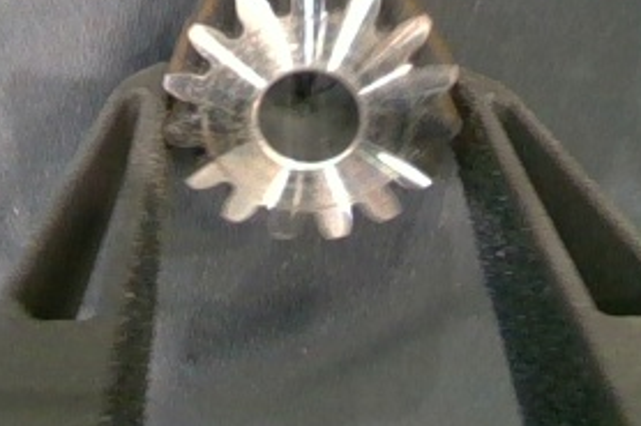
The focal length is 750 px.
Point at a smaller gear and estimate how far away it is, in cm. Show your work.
Location: (310, 95)
Edge pixels: (190, 73), (413, 130)
Apparent size = sqrt((413 - 190)^2 + (130 - 73)^2) = 230 px
Real size ≈ 3.3 cm
Distance from the camera = focal length * real size / apparent size = 750 * 3.3 / 230 = 10.8 cm
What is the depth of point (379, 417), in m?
0.167
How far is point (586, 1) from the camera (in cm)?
12.2
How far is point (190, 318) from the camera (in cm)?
15.7
